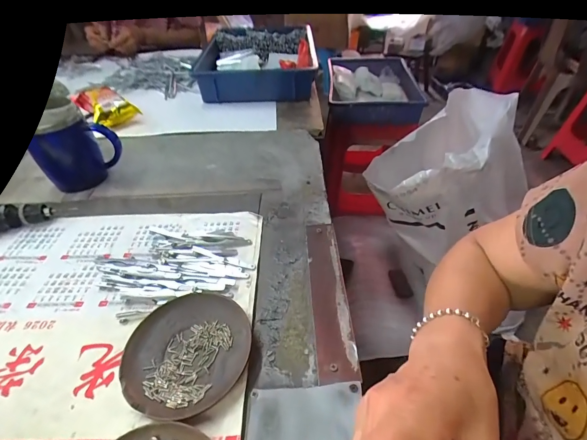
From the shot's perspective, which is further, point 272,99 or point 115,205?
point 272,99

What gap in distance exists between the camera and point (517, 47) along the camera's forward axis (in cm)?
164.9

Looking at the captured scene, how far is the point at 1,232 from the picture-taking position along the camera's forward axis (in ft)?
1.493

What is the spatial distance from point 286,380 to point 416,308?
78.5cm

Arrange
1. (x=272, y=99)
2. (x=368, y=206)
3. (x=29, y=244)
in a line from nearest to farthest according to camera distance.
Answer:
(x=29, y=244)
(x=272, y=99)
(x=368, y=206)

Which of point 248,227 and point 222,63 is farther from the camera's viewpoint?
point 222,63

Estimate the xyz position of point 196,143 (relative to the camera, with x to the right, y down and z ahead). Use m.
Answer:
(-0.192, -0.152, 0.640)

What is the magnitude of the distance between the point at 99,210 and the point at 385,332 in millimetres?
752

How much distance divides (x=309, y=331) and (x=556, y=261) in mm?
222

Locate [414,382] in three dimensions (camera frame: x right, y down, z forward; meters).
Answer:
(0.069, 0.092, 0.183)

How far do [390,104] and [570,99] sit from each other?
145.3cm

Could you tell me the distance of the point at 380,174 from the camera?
886 millimetres

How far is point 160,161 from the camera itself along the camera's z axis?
600 mm

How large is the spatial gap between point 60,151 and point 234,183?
0.262m

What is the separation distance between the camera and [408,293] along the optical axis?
3.376 ft

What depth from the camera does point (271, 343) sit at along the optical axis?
12.45 inches

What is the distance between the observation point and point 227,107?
0.816 metres

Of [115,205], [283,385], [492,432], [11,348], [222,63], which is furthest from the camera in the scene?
[222,63]

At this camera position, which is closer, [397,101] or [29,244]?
[29,244]

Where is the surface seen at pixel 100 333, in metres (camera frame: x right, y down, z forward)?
(-0.197, 0.116, 0.332)

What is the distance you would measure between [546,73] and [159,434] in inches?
76.85

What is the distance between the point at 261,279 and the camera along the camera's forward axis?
37.3 centimetres

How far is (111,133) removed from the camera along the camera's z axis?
0.507 m
